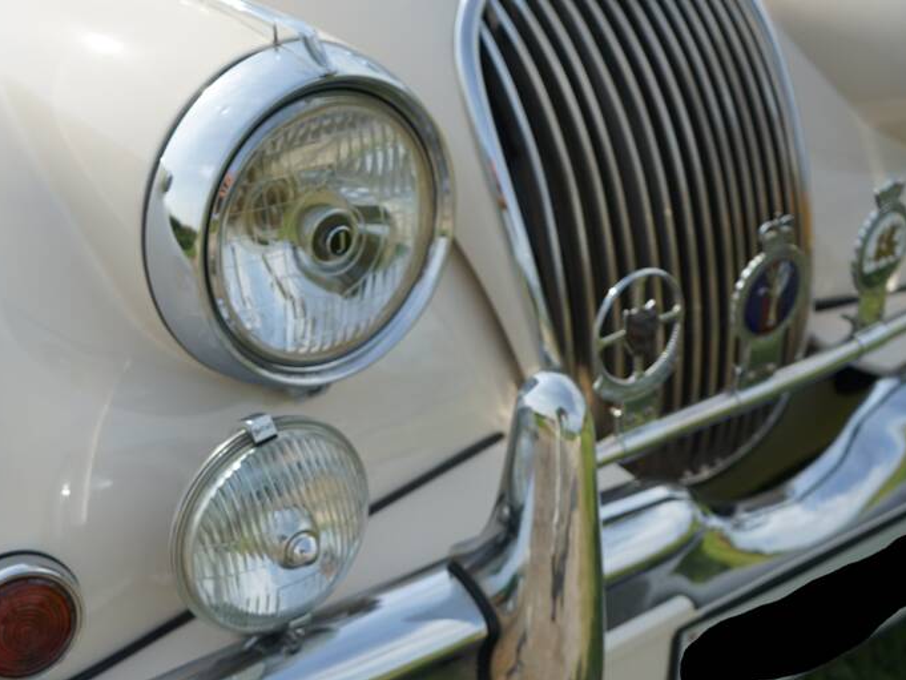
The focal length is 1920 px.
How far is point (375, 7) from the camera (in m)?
1.342
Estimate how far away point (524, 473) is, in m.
1.192
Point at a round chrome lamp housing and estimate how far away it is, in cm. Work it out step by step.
Pixel: (297, 217)
Opposite edges: (246, 379), (353, 52)
Size in pixels = √((353 - 246)² + (379 - 52)²) = 344 px
Real size ≈ 20.2 cm
Distance from the camera = focal length × real size / size in pixels = 1920 × 20.2 / 344 = 112.7 cm
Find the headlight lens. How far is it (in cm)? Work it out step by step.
Pixel: (319, 229)
Opposite edges: (266, 359), (373, 96)
Size in pixels = √((373 - 266)² + (359 - 96)²) = 284 px
Real size ≈ 16.8 cm
Distance from the camera = focal length × real size / size in pixels = 1920 × 16.8 / 284 = 113.6 cm
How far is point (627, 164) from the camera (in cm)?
140.8
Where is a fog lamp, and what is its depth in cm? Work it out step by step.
Pixel: (270, 524)
Opposite edges: (209, 620), (331, 429)
Size in pixels = √((331 - 209)² + (620 - 429)²) = 227 px
Real size ≈ 13.6 cm
Distance from the camera = focal length × real size / size in pixels = 1920 × 13.6 / 227 = 115.0 cm
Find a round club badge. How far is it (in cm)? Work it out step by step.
Pixel: (769, 300)
Opposite edges: (751, 383), (788, 216)
Size in pixels = √((788 - 751)² + (383 - 216)²) = 171 px
Real size ≈ 12.9 cm
Distance from the camera = focal length × real size / size in pixels = 1920 × 12.9 / 171 = 144.8 cm
